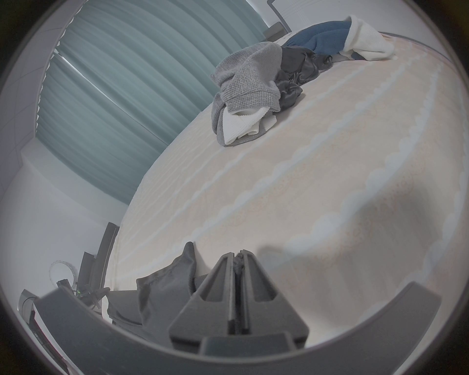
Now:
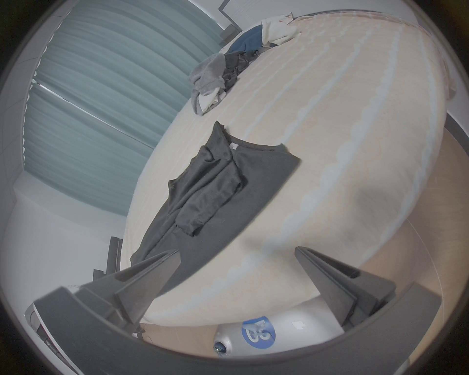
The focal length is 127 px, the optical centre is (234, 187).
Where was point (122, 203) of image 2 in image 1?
[126, 190]
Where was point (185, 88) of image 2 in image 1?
[213, 83]
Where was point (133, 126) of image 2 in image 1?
[148, 115]
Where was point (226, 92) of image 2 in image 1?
[278, 118]
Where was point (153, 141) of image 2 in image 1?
[168, 136]
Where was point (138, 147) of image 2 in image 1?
[150, 139]
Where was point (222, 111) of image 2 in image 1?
[269, 177]
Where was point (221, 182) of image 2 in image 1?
out of view
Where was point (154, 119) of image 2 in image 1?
[171, 112]
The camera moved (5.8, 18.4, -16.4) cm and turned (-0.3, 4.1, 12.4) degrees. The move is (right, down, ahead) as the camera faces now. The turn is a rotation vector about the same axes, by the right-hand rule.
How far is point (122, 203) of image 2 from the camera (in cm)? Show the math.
In image 1: (126, 190)
Lens distortion: too large to triangulate
Depth ≈ 179.0 cm
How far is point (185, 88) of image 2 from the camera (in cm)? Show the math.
In image 1: (213, 83)
Lens distortion: too large to triangulate
Depth ≈ 118.6 cm
